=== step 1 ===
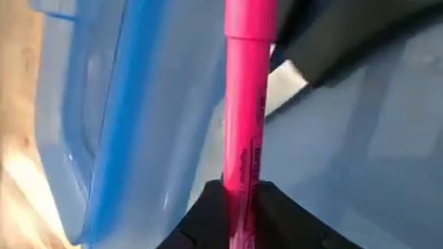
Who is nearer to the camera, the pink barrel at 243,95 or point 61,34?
the pink barrel at 243,95
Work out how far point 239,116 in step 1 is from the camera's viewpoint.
3.4 inches
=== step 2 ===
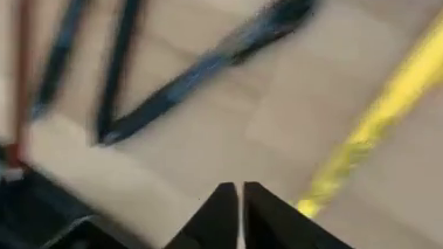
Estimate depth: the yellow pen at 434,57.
5.3 inches
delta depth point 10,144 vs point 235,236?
6.1 inches
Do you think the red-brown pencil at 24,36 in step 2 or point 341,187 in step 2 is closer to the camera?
point 341,187 in step 2
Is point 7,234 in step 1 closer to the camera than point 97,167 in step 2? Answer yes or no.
no
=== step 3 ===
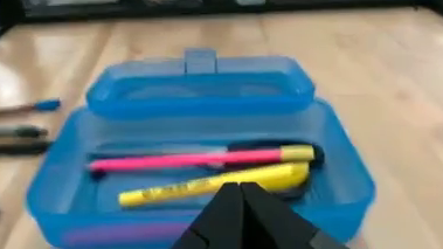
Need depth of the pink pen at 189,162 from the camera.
11.6 inches
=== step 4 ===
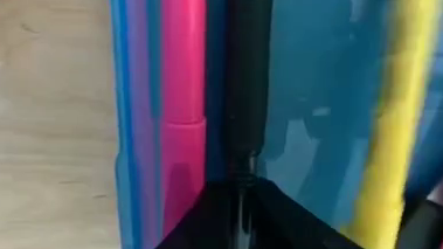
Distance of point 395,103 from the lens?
3.7 inches
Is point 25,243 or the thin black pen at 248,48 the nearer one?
the thin black pen at 248,48
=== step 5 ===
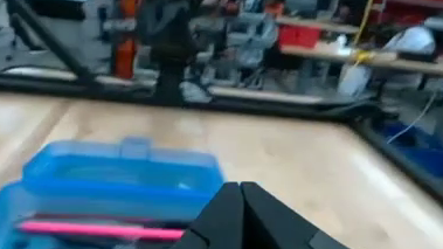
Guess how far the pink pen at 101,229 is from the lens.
13.4 inches
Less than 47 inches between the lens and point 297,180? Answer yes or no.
yes
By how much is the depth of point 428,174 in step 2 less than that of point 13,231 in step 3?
3.9 inches
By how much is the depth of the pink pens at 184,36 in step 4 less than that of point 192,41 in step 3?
18.7 inches
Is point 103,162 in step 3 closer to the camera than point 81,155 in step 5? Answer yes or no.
yes
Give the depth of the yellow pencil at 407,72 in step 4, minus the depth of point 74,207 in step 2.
-4.7 inches
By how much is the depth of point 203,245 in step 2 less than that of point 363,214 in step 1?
1.6 inches
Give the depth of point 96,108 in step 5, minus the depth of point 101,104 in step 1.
17.6 inches
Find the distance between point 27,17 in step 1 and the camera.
12.6 inches
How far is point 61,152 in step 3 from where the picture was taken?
11.1 inches
